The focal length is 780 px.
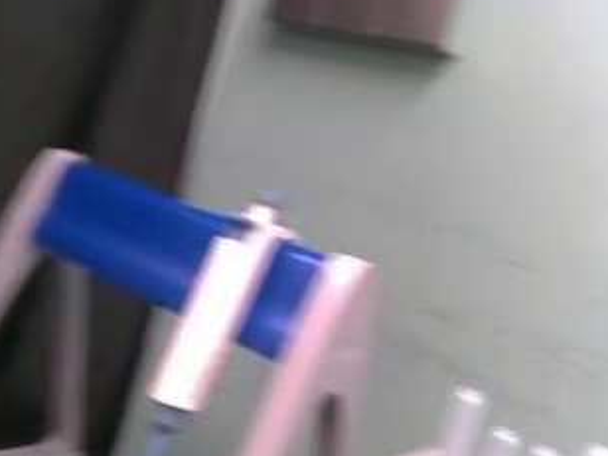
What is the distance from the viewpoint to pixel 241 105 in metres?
1.05

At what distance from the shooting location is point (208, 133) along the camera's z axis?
108.7 centimetres

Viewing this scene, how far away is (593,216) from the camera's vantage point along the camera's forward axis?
0.75m

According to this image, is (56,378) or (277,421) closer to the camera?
(277,421)

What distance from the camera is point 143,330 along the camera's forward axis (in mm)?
1085

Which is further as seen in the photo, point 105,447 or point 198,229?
point 105,447

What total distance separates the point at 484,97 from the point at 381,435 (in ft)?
1.30

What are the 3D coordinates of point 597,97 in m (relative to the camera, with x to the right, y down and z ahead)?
(0.289, -0.128, 0.759)

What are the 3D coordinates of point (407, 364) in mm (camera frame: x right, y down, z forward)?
(118, 154, 870)

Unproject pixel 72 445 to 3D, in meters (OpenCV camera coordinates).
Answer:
(-0.208, 0.196, 0.699)

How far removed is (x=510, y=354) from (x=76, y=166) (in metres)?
0.47

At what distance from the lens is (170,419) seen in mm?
450

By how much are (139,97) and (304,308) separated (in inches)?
25.92

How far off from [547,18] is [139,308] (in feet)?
2.10

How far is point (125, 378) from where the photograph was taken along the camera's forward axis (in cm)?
109.5

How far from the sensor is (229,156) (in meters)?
1.06

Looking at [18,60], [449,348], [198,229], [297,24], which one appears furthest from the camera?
[297,24]

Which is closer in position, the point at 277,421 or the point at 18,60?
the point at 277,421

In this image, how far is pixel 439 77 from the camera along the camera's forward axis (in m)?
0.87

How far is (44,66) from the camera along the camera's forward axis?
3.082 feet

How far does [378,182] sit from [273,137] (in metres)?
0.18

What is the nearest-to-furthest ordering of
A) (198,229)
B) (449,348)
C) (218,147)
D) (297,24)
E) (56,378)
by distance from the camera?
(198,229) → (56,378) → (449,348) → (297,24) → (218,147)

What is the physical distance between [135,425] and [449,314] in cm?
51.4
